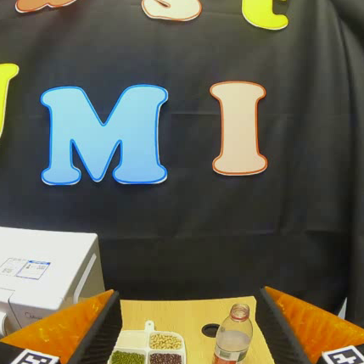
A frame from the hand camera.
So how far away from us is the divided dish at (149, 357) in this picture?
17.4 in.
Give the depth of the bottle at (232, 351) relative to the camera.
14.0 in.
At what distance from the camera does point (27, 98) appear?
24.7 in.
Range to point (241, 277)?
30.2 in.
If you stretched a string from the divided dish at (149, 357) straight to the bottle at (232, 351), how long would it be?
7.8 in.
